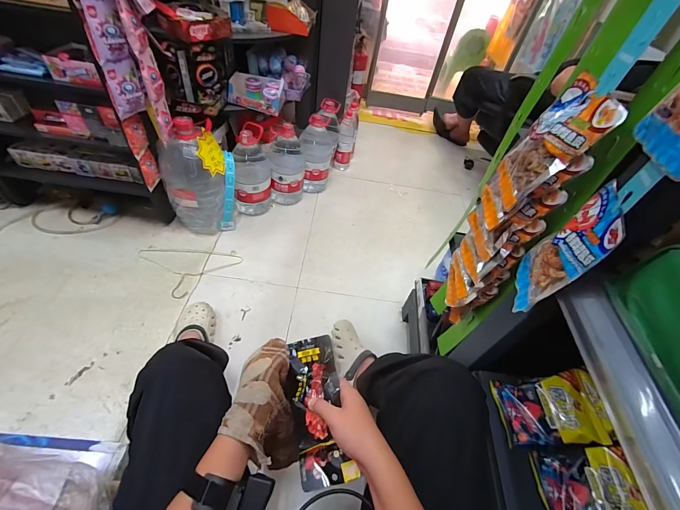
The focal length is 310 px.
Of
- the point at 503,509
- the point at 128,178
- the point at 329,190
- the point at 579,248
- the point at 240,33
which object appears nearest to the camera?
the point at 579,248

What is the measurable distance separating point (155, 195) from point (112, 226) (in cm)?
29.5

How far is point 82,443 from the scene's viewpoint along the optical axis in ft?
2.246

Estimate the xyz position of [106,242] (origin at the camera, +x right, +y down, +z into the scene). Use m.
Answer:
(-0.954, -0.050, 1.250)

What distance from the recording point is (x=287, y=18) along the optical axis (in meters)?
1.112

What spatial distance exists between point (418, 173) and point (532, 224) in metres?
1.539

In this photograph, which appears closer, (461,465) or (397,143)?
(461,465)

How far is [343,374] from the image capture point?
931 millimetres

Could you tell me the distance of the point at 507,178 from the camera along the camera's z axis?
0.476 m

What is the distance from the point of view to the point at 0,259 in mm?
1180

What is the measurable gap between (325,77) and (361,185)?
1.803 feet

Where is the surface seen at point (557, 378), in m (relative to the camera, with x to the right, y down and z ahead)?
(0.368, 0.208, 0.518)

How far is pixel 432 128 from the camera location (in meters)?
2.230

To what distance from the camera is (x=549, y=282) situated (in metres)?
0.382

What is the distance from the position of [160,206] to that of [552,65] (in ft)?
4.327

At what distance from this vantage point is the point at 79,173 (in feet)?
4.044

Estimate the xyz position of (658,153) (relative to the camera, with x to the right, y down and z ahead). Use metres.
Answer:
(0.281, -0.090, 0.270)

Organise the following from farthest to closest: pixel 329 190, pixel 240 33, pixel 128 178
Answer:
pixel 329 190 > pixel 128 178 > pixel 240 33

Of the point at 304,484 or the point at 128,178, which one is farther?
the point at 128,178

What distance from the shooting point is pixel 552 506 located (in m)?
0.456

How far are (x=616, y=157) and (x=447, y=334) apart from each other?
0.510 m

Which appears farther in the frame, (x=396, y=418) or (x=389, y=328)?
(x=389, y=328)

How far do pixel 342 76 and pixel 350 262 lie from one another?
2.949 ft
